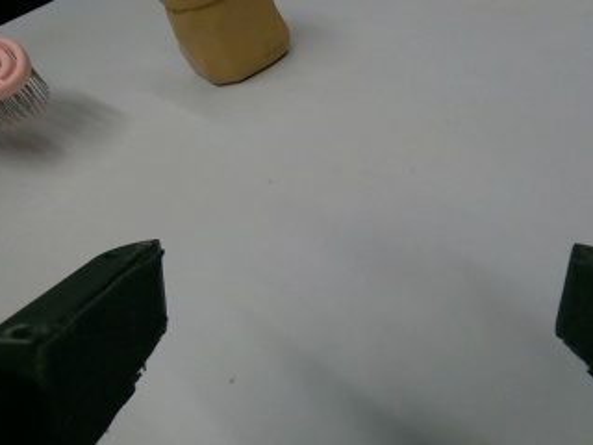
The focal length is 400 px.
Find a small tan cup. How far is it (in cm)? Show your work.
Pixel: (232, 32)
Edges: (178, 42), (288, 42)
Size in pixels = 288 − 178 = 110 px
Actual size ≈ 8.1 cm
Depth = focal length × actual size / size in pixels = 400 × 8.1 / 110 = 29.5 cm
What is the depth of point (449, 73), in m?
0.26
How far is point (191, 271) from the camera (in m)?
0.20
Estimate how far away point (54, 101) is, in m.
0.35
